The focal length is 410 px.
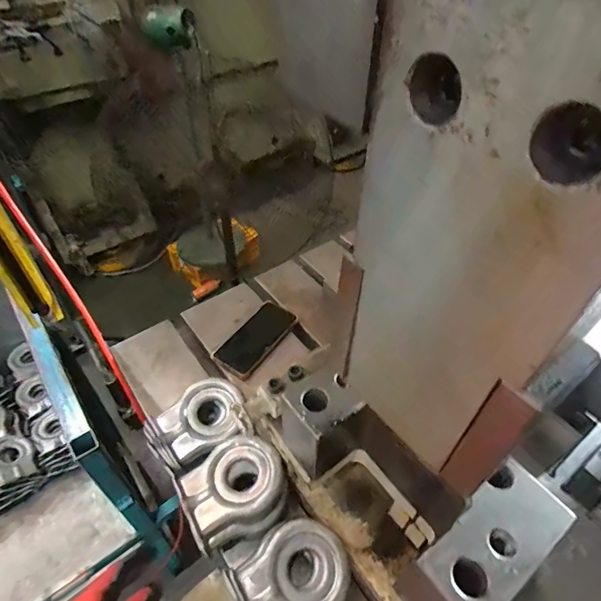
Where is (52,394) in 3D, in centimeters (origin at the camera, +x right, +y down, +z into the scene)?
(-59.7, 22.6, 99.8)

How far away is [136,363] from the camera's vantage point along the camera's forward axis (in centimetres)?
73.4

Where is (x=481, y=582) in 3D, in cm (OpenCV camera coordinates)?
(13.5, 21.1, 31.0)

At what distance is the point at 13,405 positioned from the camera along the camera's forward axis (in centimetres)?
97.7

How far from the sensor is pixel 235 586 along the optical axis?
430mm

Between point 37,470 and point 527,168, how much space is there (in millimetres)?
1075

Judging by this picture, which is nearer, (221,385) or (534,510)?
(534,510)

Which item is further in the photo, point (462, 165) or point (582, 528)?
point (582, 528)

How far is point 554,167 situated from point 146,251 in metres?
2.086

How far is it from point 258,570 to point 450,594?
0.770 ft

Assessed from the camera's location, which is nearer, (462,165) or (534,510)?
(462,165)

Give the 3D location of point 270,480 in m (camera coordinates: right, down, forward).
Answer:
(-0.036, 0.216, 0.497)

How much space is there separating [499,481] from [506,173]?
317 mm

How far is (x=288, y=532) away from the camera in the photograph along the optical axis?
47.4cm

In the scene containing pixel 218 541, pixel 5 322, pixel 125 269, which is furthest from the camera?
pixel 125 269

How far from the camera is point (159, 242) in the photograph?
2.052 meters

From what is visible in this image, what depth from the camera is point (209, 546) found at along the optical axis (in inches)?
18.59

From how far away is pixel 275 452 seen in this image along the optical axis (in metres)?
0.510

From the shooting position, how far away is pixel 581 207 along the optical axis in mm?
115

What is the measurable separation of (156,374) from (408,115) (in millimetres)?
691

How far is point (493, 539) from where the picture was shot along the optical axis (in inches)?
13.06

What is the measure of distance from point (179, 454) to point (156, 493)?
1.668 ft

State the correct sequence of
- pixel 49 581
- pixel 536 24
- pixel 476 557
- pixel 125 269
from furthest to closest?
pixel 125 269
pixel 49 581
pixel 476 557
pixel 536 24
